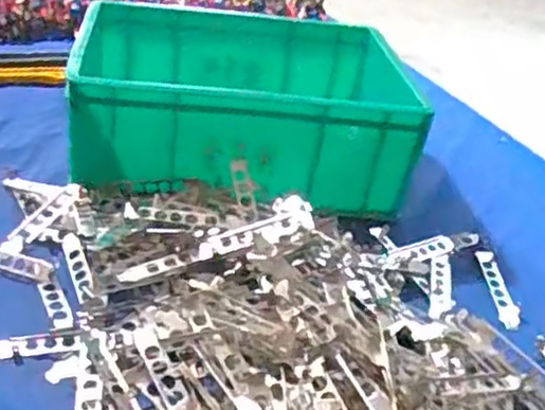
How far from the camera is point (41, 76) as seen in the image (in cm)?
109.3

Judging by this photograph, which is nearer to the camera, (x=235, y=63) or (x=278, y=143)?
(x=278, y=143)

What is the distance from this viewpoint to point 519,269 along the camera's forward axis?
830 millimetres

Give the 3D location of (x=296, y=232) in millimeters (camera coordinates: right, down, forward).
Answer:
(23, 27, 688)

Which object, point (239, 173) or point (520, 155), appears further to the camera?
point (520, 155)

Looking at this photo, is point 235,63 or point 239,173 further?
point 235,63

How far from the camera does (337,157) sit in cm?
82.1

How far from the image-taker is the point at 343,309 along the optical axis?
0.63 m

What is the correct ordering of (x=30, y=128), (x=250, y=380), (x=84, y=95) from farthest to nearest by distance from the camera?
1. (x=30, y=128)
2. (x=84, y=95)
3. (x=250, y=380)

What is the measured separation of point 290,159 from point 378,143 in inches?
3.95

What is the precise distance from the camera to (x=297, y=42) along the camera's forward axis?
1050mm

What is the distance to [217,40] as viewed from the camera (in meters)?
1.02

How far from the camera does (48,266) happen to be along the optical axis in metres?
0.66

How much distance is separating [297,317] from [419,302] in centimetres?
17.5

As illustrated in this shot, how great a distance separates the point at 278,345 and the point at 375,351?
80mm

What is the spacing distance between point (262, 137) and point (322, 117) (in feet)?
0.23

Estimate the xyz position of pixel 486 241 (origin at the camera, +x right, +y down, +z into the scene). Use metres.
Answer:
(0.250, 0.043, 0.862)

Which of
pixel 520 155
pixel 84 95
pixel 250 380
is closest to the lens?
pixel 250 380

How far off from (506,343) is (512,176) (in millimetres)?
458

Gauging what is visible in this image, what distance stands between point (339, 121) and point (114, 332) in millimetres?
357

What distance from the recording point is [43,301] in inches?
24.63

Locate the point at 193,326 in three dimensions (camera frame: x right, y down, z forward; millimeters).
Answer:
(-66, 102, 587)

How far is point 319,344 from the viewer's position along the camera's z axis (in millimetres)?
587
